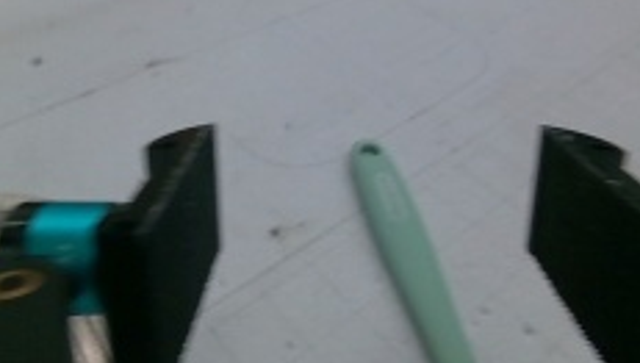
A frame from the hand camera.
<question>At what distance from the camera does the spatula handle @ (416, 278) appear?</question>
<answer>About 20.3 centimetres from the camera.</answer>
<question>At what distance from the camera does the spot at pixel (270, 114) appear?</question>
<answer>About 26.2 centimetres from the camera.</answer>
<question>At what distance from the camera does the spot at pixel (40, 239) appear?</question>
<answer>About 7.5 centimetres from the camera.</answer>
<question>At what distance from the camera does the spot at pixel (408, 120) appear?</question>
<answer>About 26.4 centimetres from the camera.</answer>
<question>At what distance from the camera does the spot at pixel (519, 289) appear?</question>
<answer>About 20.4 centimetres from the camera.</answer>
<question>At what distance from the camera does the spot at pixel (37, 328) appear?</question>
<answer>About 5.9 centimetres from the camera.</answer>
